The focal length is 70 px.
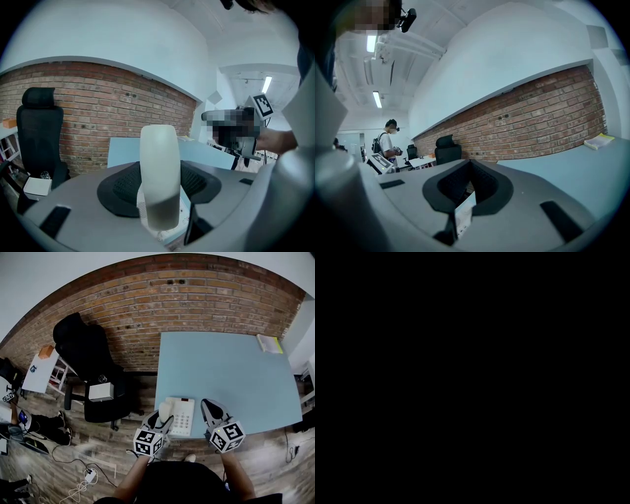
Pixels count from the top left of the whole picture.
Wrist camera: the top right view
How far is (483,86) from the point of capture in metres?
0.678

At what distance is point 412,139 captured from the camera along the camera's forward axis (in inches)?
117.31

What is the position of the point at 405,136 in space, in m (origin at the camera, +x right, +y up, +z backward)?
(-3.416, -0.658, -3.037)

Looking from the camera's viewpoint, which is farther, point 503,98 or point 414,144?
point 414,144

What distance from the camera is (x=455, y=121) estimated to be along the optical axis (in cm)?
113.5

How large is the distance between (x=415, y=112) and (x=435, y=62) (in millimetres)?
1734

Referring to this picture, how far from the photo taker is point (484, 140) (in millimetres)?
840

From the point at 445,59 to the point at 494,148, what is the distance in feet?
5.494

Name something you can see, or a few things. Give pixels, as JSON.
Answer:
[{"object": "person", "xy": [389, 140]}]

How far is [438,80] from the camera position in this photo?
3.941 ft

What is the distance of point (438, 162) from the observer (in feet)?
3.368

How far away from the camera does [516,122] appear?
0.630 meters

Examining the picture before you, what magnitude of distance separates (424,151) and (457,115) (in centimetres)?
210.6

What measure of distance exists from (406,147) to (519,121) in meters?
4.521

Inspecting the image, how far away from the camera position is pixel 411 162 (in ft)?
4.197

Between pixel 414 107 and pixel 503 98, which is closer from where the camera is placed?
pixel 503 98

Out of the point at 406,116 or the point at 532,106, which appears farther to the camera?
the point at 406,116

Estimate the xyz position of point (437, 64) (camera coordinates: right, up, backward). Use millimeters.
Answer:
(-740, 1309, -1271)
